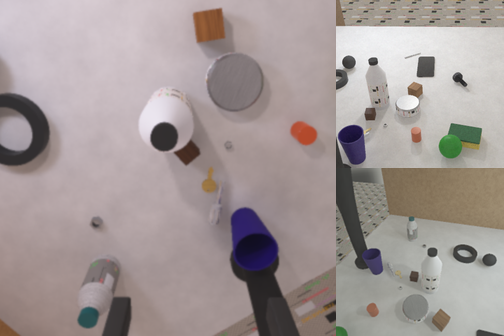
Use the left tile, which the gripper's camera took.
The image puts the cup @ (252, 246) at a depth of 56 centimetres.
The image puts the key @ (209, 183) at a depth of 58 centimetres.
The image puts point (329, 13) at a depth of 48 centimetres.
The image puts the cube @ (188, 152) at a depth of 53 centimetres.
